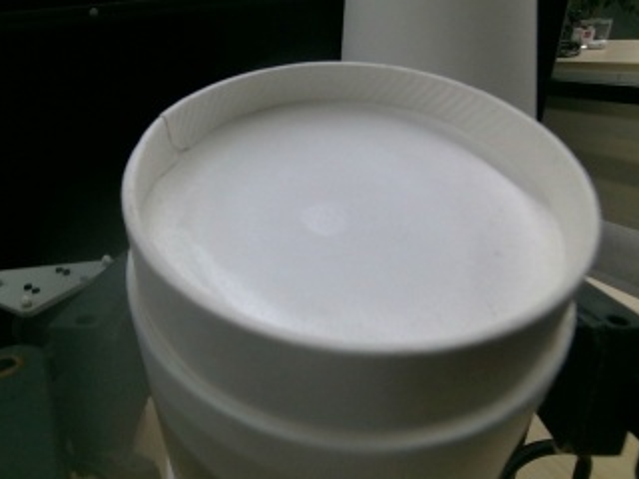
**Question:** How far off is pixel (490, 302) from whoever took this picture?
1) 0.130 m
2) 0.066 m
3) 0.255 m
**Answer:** 2

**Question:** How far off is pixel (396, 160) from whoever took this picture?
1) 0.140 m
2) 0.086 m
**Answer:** 2

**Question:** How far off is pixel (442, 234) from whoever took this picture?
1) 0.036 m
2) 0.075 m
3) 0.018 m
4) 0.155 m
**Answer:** 2

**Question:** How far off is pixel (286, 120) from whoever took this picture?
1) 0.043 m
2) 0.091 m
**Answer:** 2

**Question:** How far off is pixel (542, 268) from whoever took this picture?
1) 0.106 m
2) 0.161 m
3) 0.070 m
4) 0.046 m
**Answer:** 3

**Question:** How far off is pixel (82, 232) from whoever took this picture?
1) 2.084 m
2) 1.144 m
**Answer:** 2

